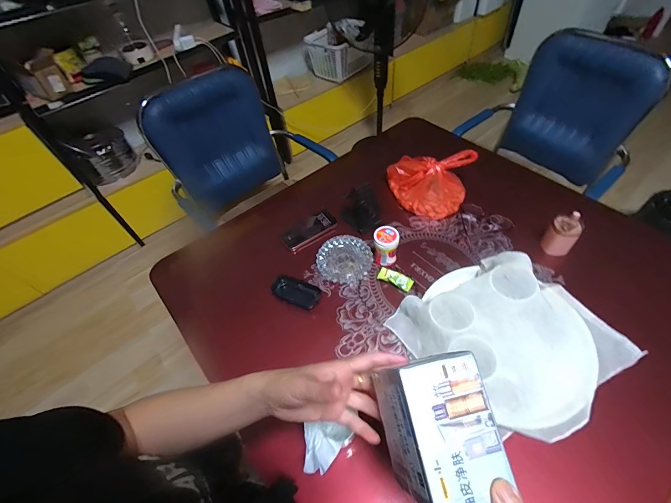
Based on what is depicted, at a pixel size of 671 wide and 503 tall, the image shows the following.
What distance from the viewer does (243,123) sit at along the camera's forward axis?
1.192 m

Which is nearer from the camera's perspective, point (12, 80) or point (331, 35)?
point (12, 80)

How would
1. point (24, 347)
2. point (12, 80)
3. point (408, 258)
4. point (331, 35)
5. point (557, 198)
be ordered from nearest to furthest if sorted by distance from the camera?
point (408, 258) → point (557, 198) → point (12, 80) → point (24, 347) → point (331, 35)

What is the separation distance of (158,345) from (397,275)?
1334 millimetres

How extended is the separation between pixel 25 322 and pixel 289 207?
153.8cm

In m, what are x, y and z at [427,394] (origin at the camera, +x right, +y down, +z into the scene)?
(0.067, 0.105, 0.227)

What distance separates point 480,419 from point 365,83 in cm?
224.4

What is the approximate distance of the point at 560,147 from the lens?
122.8cm

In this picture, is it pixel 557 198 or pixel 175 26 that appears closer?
pixel 557 198

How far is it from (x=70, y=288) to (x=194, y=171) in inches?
40.53

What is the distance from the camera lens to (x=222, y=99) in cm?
112.4

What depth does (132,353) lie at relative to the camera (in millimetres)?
1515

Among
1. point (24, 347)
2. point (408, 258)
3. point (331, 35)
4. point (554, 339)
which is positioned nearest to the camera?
point (554, 339)

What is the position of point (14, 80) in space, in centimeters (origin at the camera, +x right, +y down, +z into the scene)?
(-119.4, -63.6, 124.4)

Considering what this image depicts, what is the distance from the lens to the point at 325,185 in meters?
0.997

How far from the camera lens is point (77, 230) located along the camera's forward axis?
153.9cm

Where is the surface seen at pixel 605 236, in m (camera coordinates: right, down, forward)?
(0.644, -0.036, 0.738)

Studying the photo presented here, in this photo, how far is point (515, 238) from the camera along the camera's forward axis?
0.859 meters

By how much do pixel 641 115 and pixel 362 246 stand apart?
1.062 metres

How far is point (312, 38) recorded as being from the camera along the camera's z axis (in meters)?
2.067

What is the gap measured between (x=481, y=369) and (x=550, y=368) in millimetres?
155

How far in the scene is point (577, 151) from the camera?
3.916 feet

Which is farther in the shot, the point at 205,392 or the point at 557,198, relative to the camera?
the point at 557,198
